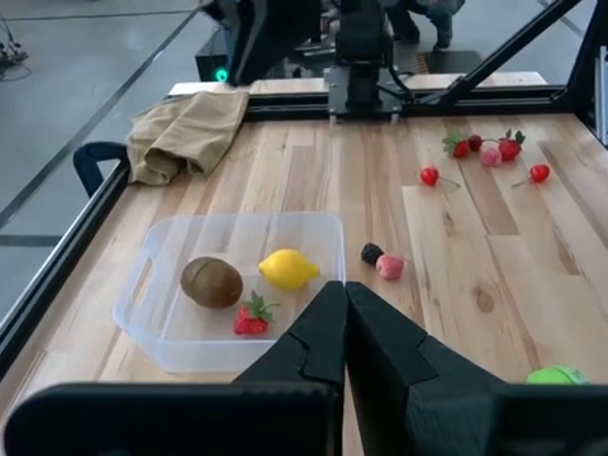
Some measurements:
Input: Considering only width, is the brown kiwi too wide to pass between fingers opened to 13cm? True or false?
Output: False.
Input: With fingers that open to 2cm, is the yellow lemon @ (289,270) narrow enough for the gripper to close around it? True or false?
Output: False.
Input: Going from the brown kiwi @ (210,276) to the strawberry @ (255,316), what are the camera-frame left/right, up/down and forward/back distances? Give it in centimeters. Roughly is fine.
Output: 4cm to the right; 4cm down; 1cm forward.
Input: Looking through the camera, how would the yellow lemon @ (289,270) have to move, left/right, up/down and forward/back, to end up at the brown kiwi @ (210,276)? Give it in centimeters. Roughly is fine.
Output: 8cm to the left; 0cm down; 2cm back.
